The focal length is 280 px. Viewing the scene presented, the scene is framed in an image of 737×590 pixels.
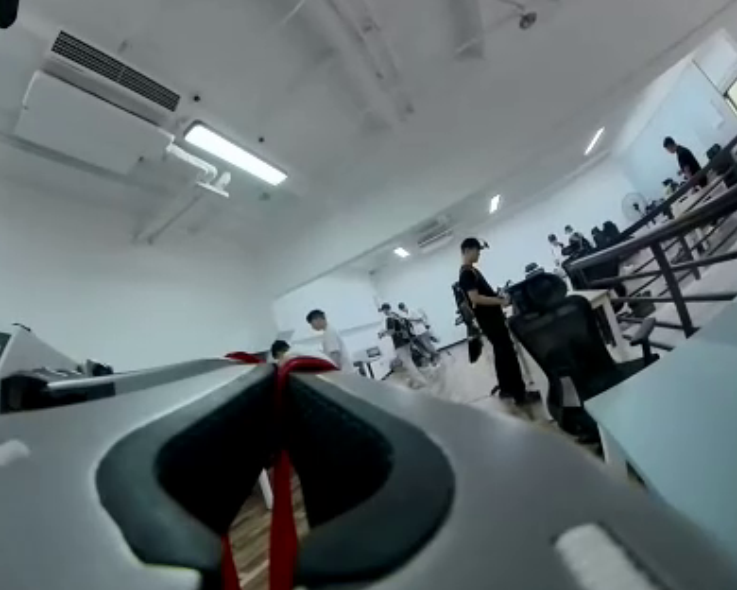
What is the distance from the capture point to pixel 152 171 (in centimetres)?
206.7

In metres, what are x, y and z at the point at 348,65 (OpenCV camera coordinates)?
(-0.058, -2.155, 2.202)

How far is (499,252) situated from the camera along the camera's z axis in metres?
6.939

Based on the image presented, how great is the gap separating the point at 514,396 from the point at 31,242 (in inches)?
202.00

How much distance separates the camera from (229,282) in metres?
3.541

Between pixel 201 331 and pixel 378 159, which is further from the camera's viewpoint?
pixel 378 159

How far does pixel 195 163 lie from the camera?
1.799 meters

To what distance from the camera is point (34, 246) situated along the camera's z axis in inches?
54.12

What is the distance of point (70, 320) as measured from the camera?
1625 millimetres

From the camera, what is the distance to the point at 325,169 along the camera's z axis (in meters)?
3.758

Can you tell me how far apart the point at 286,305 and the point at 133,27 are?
409.8 cm

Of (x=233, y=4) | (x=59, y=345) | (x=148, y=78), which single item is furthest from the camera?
(x=59, y=345)

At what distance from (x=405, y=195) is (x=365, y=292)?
3983 millimetres

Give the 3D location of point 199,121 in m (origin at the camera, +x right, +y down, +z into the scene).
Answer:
(-1.195, -1.249, 1.576)

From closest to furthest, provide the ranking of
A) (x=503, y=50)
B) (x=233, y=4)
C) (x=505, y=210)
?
1. (x=233, y=4)
2. (x=503, y=50)
3. (x=505, y=210)

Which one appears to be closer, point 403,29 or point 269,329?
point 403,29

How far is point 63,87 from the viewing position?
69.7 cm

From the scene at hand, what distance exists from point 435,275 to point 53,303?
6.621 m

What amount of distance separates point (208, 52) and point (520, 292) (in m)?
2.720

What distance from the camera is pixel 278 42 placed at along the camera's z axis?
173.4cm

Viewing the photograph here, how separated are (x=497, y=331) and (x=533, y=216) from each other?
472.9 cm

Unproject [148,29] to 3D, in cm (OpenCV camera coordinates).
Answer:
(-144.7, -184.1, 103.3)

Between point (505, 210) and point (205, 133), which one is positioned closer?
point (205, 133)
